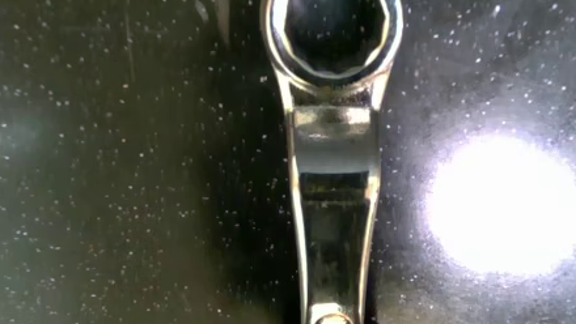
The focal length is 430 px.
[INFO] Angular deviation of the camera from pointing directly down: 15°
